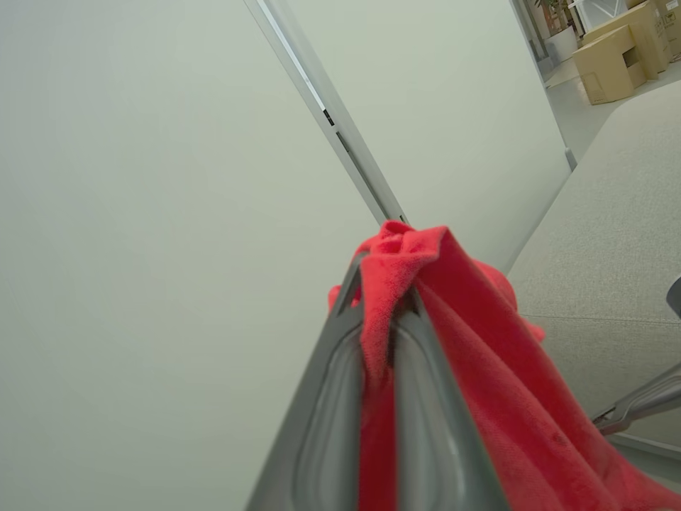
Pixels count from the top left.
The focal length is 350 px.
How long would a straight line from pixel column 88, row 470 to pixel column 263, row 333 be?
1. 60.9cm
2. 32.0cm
2
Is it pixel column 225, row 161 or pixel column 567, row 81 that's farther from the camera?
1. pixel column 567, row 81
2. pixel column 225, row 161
1
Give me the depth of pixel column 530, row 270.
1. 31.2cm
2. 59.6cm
2
